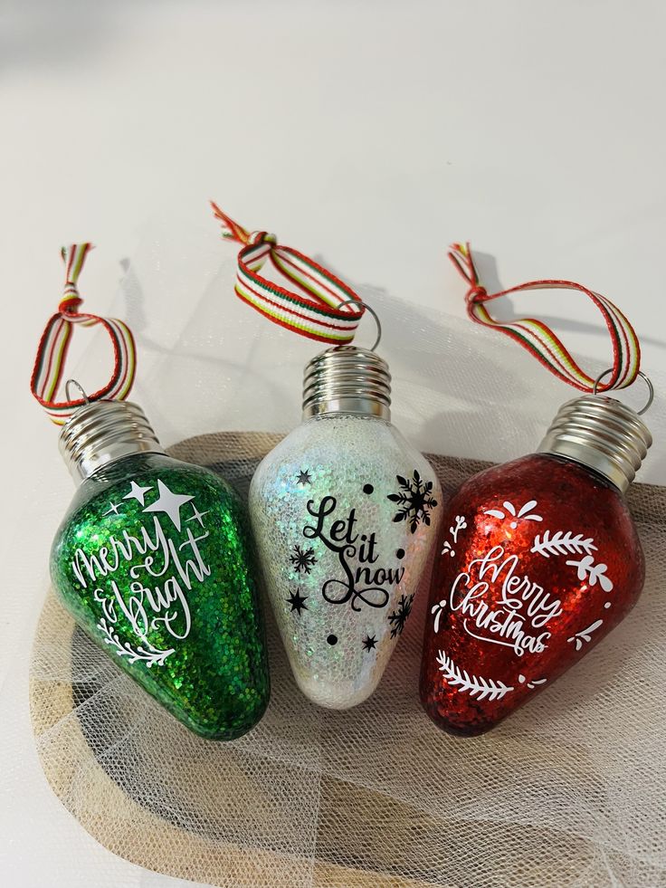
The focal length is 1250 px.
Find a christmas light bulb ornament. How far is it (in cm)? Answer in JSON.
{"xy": [336, 486], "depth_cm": 37.9}
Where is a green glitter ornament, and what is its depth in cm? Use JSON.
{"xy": [162, 572], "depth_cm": 37.7}
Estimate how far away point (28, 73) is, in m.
0.568
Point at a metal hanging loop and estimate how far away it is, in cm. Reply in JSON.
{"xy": [642, 377], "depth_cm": 43.7}
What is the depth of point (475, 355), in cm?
46.2
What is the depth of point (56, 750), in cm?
41.0
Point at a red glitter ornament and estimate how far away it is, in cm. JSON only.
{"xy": [532, 567], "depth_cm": 37.9}
